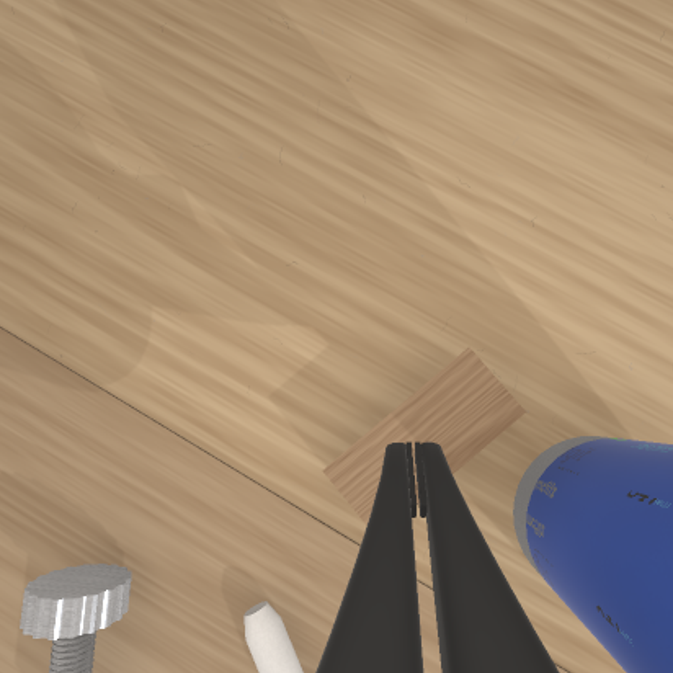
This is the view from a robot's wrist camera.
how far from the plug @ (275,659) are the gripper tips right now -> 8.6 cm
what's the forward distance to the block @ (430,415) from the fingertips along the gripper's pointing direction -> 1.8 cm
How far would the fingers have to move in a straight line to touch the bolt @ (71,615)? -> 11.4 cm
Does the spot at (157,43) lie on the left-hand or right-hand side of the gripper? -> left
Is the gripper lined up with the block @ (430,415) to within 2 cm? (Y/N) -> Y
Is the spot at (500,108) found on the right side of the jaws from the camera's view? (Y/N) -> Y
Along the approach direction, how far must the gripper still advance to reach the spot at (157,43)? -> 12.9 cm
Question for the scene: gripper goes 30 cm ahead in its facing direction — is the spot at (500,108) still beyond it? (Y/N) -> N
